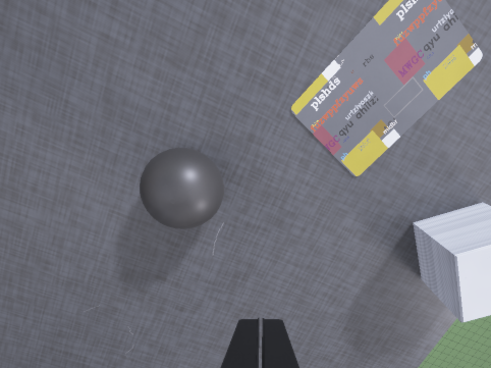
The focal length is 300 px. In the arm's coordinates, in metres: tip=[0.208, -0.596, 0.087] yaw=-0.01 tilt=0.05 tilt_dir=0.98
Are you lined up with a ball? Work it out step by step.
Ball: at (181, 188)
Spot straight below the gripper: (258, 228)
Gap right in the picture: about -0.033 m
Gap up in the picture: about 0.036 m
Picture right, in the arm's axes = (cos(yaw), sin(yaw)) = (cos(-0.01), sin(-0.01)) = (1.000, -0.010)
Picture up, in the arm's axes = (-sin(yaw), cos(yaw)) = (0.010, 1.000)
Move = gap right * picture right + gap up * picture up = -0.033 * (1.000, -0.010) + 0.036 * (0.010, 1.000) = (-0.033, 0.036) m
New position = tip + move = (0.208, -0.596) + (-0.033, 0.036) = (0.175, -0.560) m
Distance to move = sqrt((-0.033)^2 + 0.036^2) = 0.049 m
Lined up (within 0.02 m)? 0.049 >= 0.02, so no
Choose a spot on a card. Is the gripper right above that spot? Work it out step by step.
Card: at (388, 74)
Spot straight below the gripper: (258, 228)
Gap right in the picture: about 0.065 m
Gap up in the picture: about 0.085 m
Picture right, in the arm's axes = (cos(yaw), sin(yaw)) = (cos(-0.01), sin(-0.01)) = (1.000, -0.010)
Picture up, in the arm's axes = (-sin(yaw), cos(yaw)) = (0.010, 1.000)
Move = gap right * picture right + gap up * picture up = 0.065 * (1.000, -0.010) + 0.085 * (0.010, 1.000) = (0.066, 0.084) m
New position = tip + move = (0.208, -0.596) + (0.066, 0.084) = (0.274, -0.512) m
Distance to move = sqrt(0.066^2 + 0.084^2) = 0.107 m
Lined up (within 0.02 m)? 0.107 >= 0.02, so no
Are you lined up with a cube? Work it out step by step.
Cube: at (481, 260)
Spot straight below the gripper: (258, 228)
Gap right in the picture: about 0.106 m
Gap up in the picture: about 0.001 m
Picture right, in the arm's axes = (cos(yaw), sin(yaw)) = (cos(-0.01), sin(-0.01)) = (1.000, -0.010)
Picture up, in the arm's axes = (-sin(yaw), cos(yaw)) = (0.010, 1.000)
Move = gap right * picture right + gap up * picture up = 0.106 * (1.000, -0.010) + 0.001 * (0.010, 1.000) = (0.106, 0.000) m
New position = tip + move = (0.208, -0.596) + (0.106, 0.000) = (0.314, -0.596) m
Distance to move = sqrt(0.106^2 + 0.000^2) = 0.106 m
Lined up (within 0.02 m)? 0.106 >= 0.02, so no
